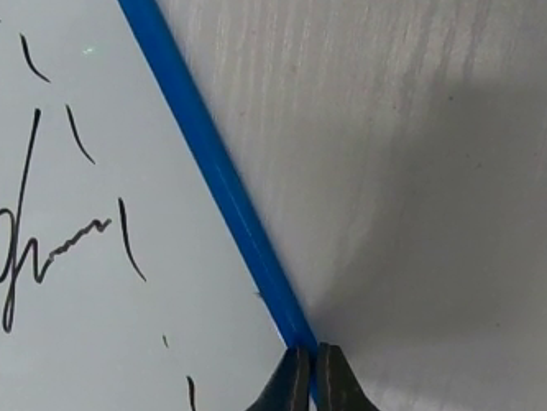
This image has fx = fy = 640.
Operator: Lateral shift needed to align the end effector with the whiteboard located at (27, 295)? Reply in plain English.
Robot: Close to 7.8 cm left.
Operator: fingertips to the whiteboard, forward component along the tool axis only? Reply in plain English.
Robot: The whiteboard: 2.8 cm.
